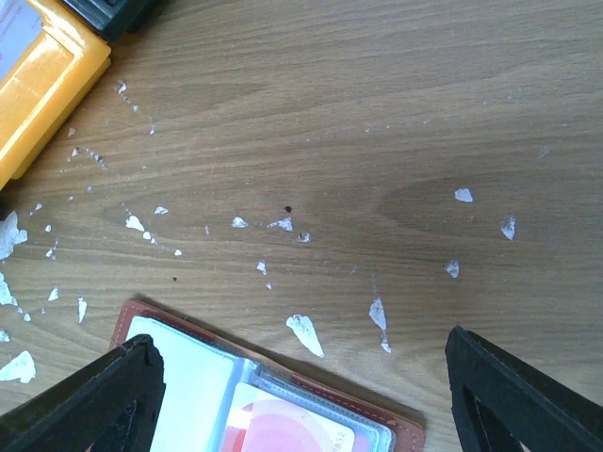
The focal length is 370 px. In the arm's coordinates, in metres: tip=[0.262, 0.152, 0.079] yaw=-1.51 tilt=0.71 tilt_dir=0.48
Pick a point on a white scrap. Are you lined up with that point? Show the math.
White scrap: pixel (300, 324)
Going straight down, the gripper lands at: (357, 329)
Gap right in the image: about -0.027 m
Gap up in the image: about 0.002 m
Image right, in the arm's axes = (cos(yaw), sin(yaw)) = (cos(-1.51), sin(-1.51)) = (0.061, -0.998)
Image up, in the arm's axes = (-sin(yaw), cos(yaw)) = (0.998, 0.061)
Move = gap right * image right + gap up * image up = -0.027 * (0.061, -0.998) + 0.002 * (0.998, 0.061) = (0.000, 0.027) m
Target = tip + move = (0.262, 0.152) + (0.000, 0.027) = (0.262, 0.179) m
Length of the move = sqrt(0.000^2 + 0.027^2) = 0.027 m
Lined up (within 0.02 m)? 0.027 >= 0.02, so no
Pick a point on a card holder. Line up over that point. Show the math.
Card holder: pixel (231, 400)
Going straight down, the gripper lands at: (357, 329)
Gap right in the image: about -0.056 m
Gap up in the image: about -0.032 m
Image right, in the arm's axes = (cos(yaw), sin(yaw)) = (cos(-1.51), sin(-1.51)) = (0.061, -0.998)
Image up, in the arm's axes = (-sin(yaw), cos(yaw)) = (0.998, 0.061)
Move = gap right * image right + gap up * image up = -0.056 * (0.061, -0.998) + (-0.032) * (0.998, 0.061) = (-0.035, 0.054) m
Target = tip + move = (0.262, 0.152) + (-0.035, 0.054) = (0.227, 0.206) m
Length of the move = sqrt((-0.035)^2 + 0.054^2) = 0.064 m
Lined up before moving (within 0.02 m)? 0.064 >= 0.02, so no
